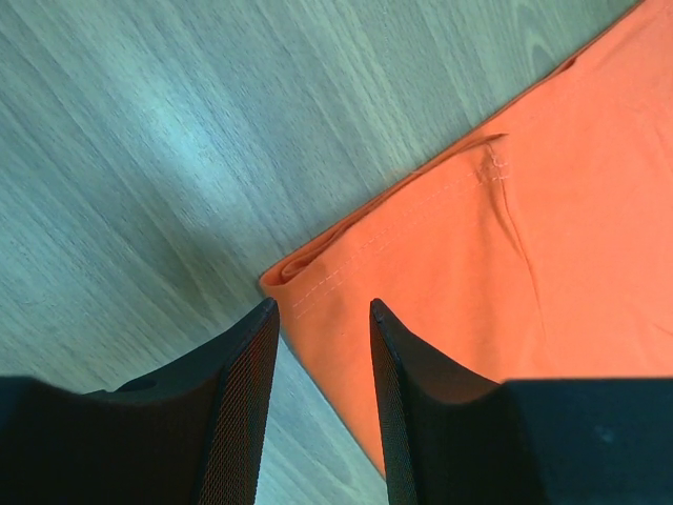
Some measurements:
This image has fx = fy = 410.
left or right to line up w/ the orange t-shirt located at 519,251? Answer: It's right for the orange t-shirt located at 519,251.
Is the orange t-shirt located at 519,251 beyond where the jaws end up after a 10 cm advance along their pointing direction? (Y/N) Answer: N
